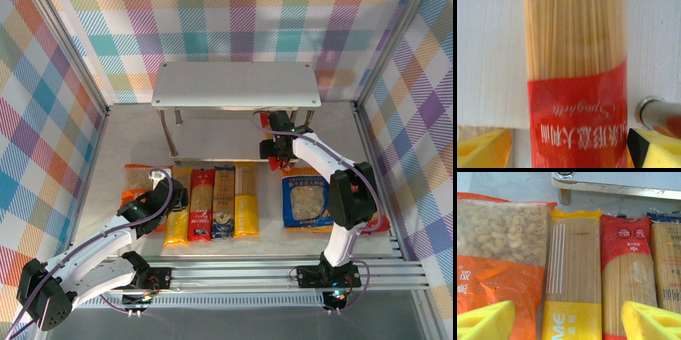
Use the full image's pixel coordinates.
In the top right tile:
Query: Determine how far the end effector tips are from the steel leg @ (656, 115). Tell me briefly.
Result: I'd put it at 6.7 cm.
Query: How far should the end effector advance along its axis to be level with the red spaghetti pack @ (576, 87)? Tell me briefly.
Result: Still 1.0 cm.
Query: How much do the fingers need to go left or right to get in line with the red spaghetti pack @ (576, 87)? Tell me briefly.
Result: Close to 0.4 cm right.
